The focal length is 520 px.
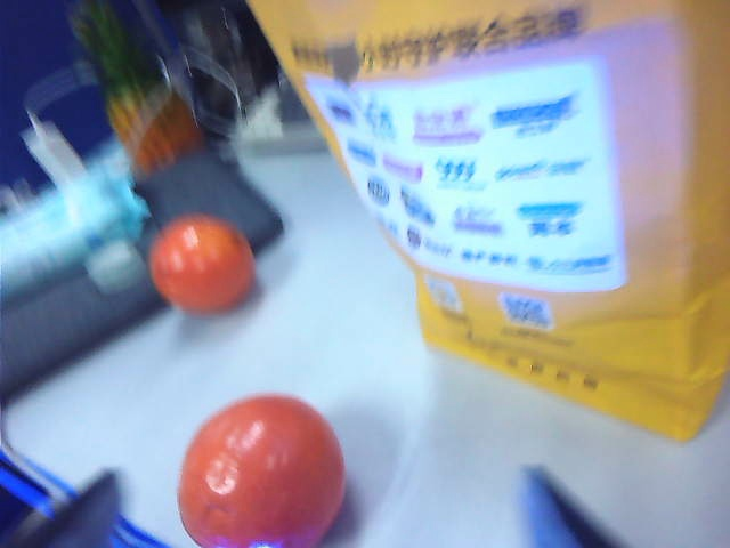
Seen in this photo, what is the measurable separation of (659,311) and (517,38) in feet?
0.37

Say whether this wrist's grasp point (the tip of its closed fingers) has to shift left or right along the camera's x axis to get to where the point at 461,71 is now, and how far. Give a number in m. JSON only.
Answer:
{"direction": "right", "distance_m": 0.035}

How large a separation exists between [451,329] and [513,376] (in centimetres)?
5.3

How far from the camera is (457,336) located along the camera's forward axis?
11.21 inches

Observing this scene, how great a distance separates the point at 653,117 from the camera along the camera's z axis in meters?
0.14

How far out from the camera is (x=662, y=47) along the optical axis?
12.2 cm

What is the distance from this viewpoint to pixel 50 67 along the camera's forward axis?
722mm

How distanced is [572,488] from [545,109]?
184 mm

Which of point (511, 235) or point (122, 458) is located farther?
point (122, 458)

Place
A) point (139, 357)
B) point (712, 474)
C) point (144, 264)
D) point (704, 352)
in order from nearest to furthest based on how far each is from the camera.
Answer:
point (704, 352) → point (712, 474) → point (139, 357) → point (144, 264)

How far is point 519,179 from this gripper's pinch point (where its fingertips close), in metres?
0.11

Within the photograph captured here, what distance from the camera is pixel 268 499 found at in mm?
222

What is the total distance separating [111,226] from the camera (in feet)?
1.75

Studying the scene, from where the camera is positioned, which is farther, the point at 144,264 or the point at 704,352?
the point at 144,264

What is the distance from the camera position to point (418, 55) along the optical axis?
15.3 centimetres

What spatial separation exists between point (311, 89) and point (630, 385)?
0.19 metres

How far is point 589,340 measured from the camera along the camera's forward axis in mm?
214

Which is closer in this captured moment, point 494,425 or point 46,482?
point 494,425

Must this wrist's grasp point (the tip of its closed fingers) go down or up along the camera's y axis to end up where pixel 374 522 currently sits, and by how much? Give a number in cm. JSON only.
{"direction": "down", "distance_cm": 8.9}

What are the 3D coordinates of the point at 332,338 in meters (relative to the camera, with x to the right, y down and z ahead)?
(-0.028, 0.048, 0.372)

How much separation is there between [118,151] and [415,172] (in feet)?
2.44

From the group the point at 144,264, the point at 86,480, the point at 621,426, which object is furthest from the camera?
the point at 144,264

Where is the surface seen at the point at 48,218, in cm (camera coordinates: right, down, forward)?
(-34.3, -5.7, 55.3)

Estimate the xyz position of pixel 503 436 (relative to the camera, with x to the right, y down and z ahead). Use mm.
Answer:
(70, 87, 276)

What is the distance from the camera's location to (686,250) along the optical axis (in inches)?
6.46

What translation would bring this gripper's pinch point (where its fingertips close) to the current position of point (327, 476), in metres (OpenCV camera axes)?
(-0.011, 0.057, 0.143)

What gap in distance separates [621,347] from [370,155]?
0.13m
